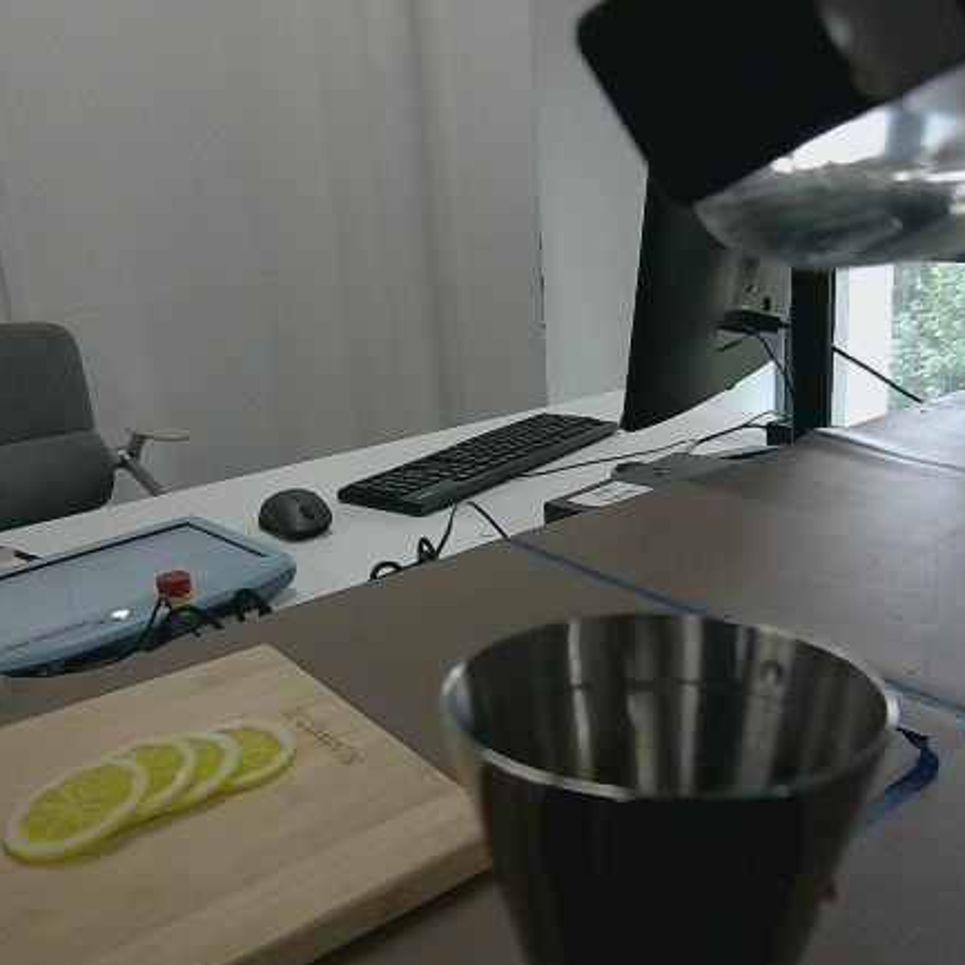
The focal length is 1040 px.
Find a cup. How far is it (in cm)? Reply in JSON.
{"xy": [665, 769], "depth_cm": 18.0}
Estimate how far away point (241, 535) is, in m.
1.05
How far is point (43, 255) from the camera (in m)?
2.31
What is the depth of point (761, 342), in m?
1.23
